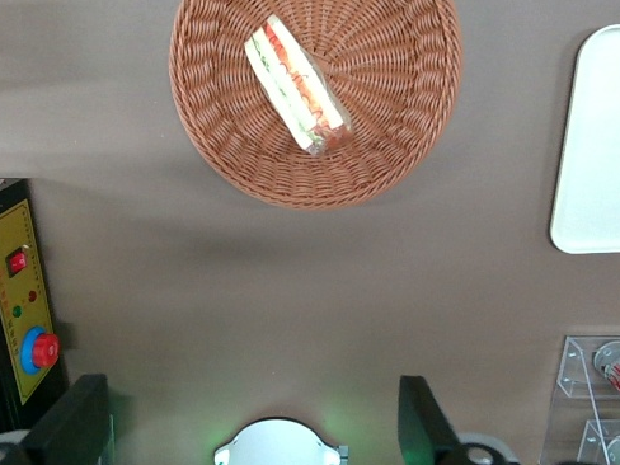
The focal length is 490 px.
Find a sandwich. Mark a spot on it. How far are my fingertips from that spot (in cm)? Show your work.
Where the fingertips would meet: pixel (257, 383), depth: about 16.3 cm
Sandwich: pixel (294, 87), depth: about 46.2 cm
Forward = object depth - fingertip depth = 46.2 - 16.3 = 29.9 cm
Right of the fingertips: about 1.2 cm
Down from the fingertips: about -18.2 cm
Total distance = sqrt(forward^2 + right^2 + down^2) = sqrt(29.9^2 + 1.2^2 + (-18.2)^2) = 35.0 cm
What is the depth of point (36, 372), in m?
0.616
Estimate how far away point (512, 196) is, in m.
0.599
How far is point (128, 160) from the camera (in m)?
0.590
